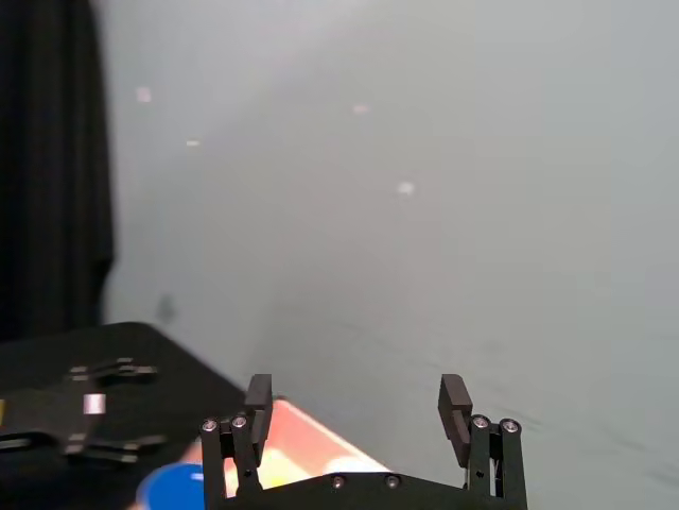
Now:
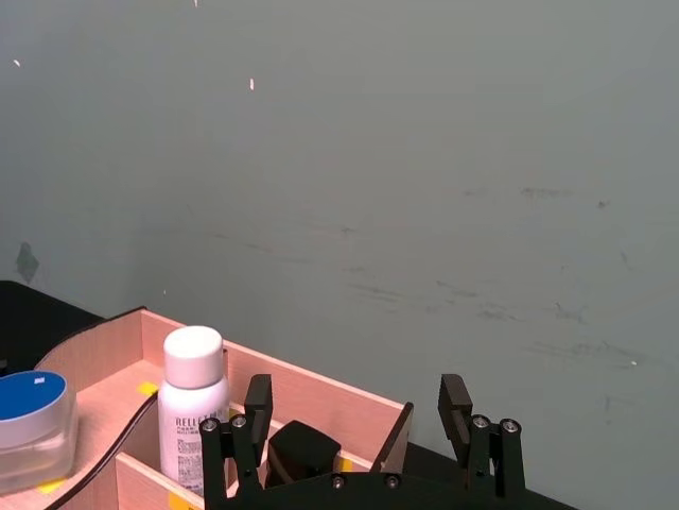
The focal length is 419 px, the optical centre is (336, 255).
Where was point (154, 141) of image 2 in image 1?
[301, 225]
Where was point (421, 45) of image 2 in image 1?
[601, 173]
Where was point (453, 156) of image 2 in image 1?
[630, 292]
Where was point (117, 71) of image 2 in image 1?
[277, 160]
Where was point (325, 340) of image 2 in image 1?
[450, 454]
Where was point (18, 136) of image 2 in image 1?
[181, 202]
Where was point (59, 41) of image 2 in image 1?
[231, 130]
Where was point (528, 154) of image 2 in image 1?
out of view
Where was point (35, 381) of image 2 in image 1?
[193, 477]
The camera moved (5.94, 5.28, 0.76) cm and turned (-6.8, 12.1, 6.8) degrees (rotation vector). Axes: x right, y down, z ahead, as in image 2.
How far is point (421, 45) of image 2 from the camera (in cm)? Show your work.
Same point in image 1: (601, 173)
Lens distortion: small
Corrected for the turn = (601, 173) rotated by (6.8, -12.1, -6.8) degrees = (484, 107)
Shift in x = 484 − 421 = 63 px
Pixels from centre = 484 − 336 = 148 px
Depth = (focal length × move right − pixels from centre × move ahead) / shift = (419 × 5.94 − 148 × 0.76) / 63 = (2488.86 − 112.48) / 63 = 2376.38 / 63 = 37.7 cm
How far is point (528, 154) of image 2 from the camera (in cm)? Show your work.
Same point in image 1: out of view, so can't triangulate
Depth ≈ 35.3 cm
